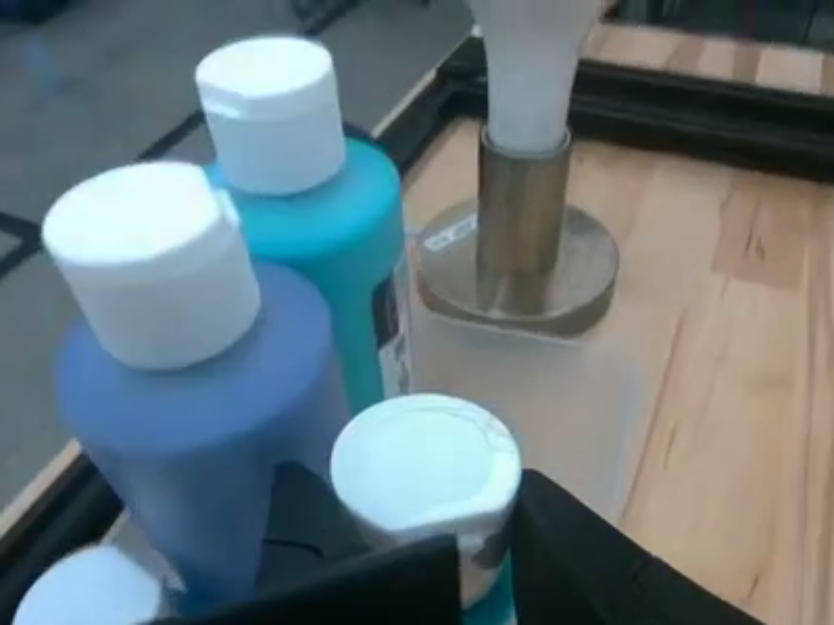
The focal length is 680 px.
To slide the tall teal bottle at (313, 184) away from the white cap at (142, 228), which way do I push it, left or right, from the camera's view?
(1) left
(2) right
2
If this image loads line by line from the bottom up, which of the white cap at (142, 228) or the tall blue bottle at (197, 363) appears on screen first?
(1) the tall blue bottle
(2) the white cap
1
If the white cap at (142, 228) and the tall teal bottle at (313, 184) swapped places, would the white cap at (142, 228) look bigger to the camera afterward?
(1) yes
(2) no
2
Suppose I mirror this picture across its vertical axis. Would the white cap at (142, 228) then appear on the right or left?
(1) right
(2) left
1
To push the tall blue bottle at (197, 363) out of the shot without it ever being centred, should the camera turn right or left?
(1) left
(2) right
2
